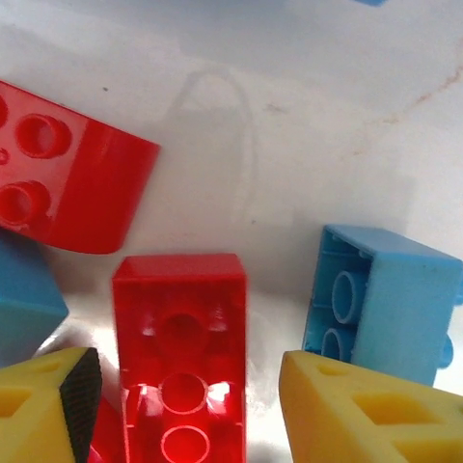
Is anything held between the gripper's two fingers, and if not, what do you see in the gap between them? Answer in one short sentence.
Nothing appears to be gripped; a red toy brick lies in the gap between the fingers.
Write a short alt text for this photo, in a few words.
Toy bricks on a pale surface below a gripper
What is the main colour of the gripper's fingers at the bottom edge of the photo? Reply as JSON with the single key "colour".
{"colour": "yellow"}
